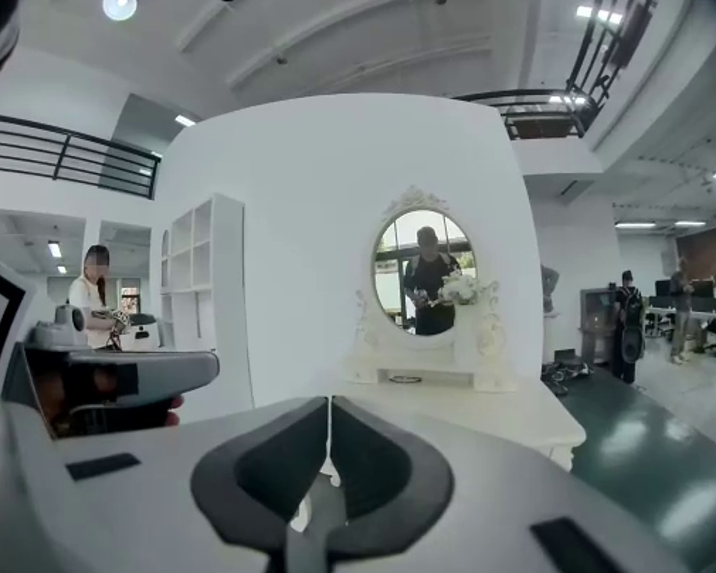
Input: Please tell me the depth of point 348,268 as seen from the camera. No need to be exact. Spell it out.
Output: Nine hundred seventy-six millimetres.
Input: I'd like to know how much farther point 261,220 is than point 365,162 from where the camera is. No need to be exact. Spell it out.
Output: Two hundred sixty-six millimetres.
Input: What distance separates point 241,282 from the camera? No need to be exact. Spell it out.
Output: One thousand two hundred sixty-six millimetres.
